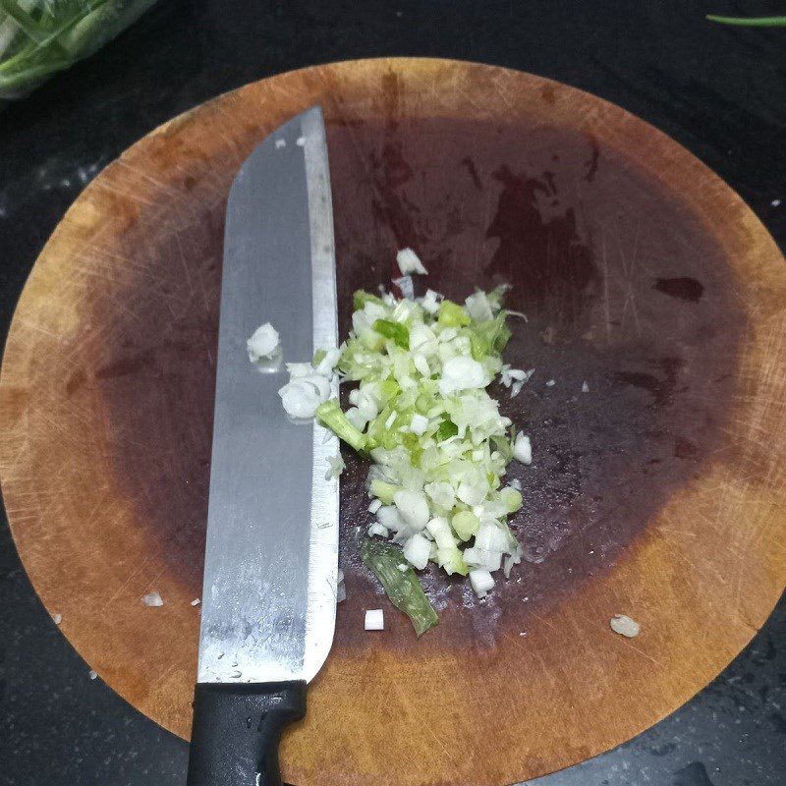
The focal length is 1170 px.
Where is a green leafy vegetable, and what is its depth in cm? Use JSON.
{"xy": [399, 583], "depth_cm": 39.3}
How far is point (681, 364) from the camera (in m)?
0.42
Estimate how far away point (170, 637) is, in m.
0.39
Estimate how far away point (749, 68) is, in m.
0.54
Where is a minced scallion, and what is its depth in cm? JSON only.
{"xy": [429, 437], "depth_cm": 40.4}
